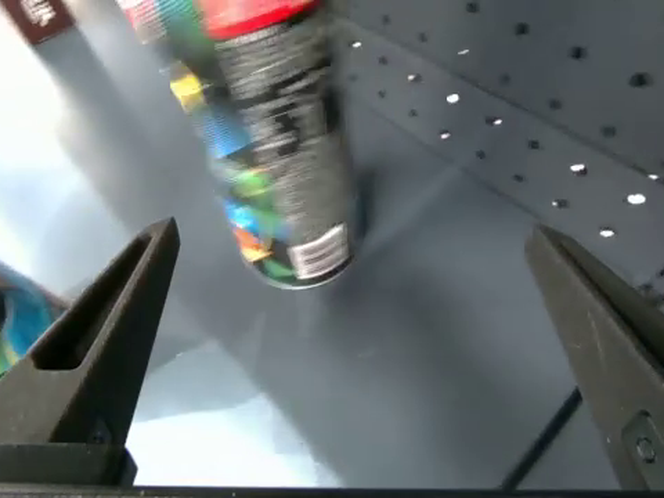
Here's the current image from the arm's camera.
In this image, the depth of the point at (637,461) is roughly 8.1 cm.
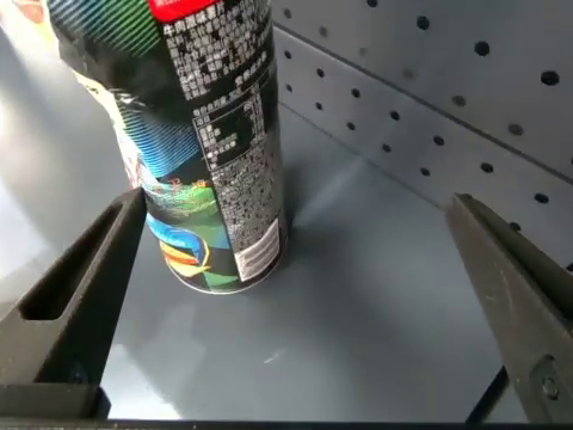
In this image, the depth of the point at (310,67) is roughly 23.1 cm.
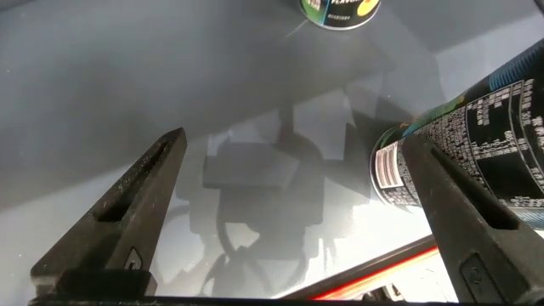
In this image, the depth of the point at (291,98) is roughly 20.1 cm.
